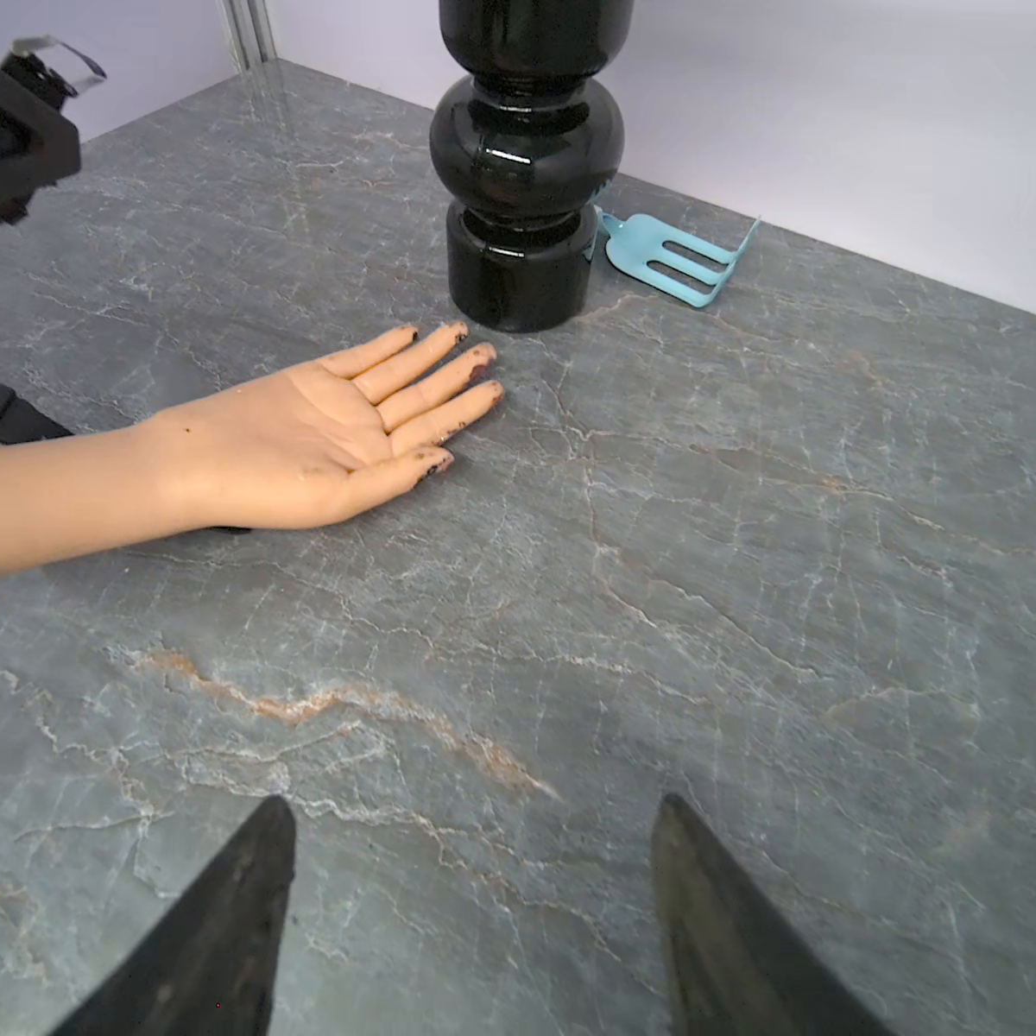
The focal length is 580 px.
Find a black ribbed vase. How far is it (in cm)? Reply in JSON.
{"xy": [528, 127], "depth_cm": 28.3}
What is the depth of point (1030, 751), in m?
0.217
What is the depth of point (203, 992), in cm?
6.6
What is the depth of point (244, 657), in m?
0.242
